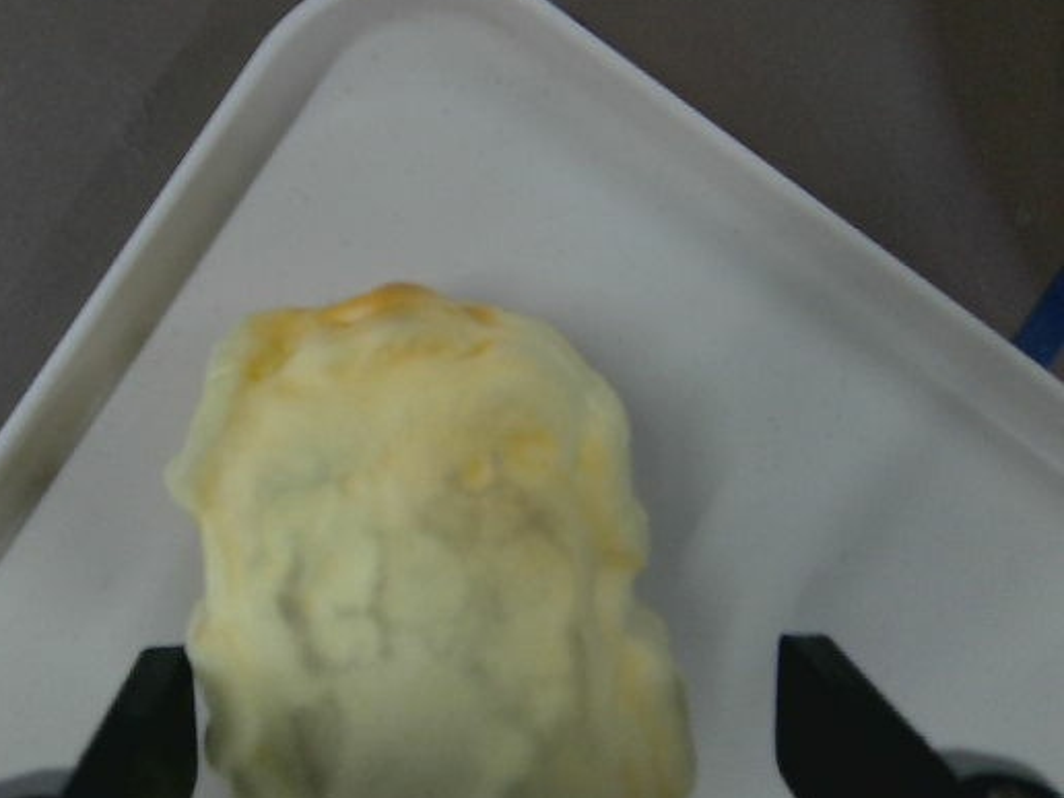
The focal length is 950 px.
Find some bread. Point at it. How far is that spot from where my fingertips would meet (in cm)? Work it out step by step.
Where the fingertips would meet: pixel (481, 667), depth ~ 16.0 cm
Bread: pixel (419, 634), depth ~ 12.8 cm
Forward = object depth - fingertip depth = 12.8 - 16.0 = -3.2 cm
Right of the fingertips ~ -1.0 cm
Down from the fingertips ~ -1.6 cm
Total distance = sqrt(forward**2 + right**2 + down**2) = sqrt((-3.2)**2 + (-1.0)**2 + (-1.6)**2) = 3.7 cm
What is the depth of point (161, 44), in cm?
16.3
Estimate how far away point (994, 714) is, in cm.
18.8
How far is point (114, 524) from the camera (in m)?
0.162
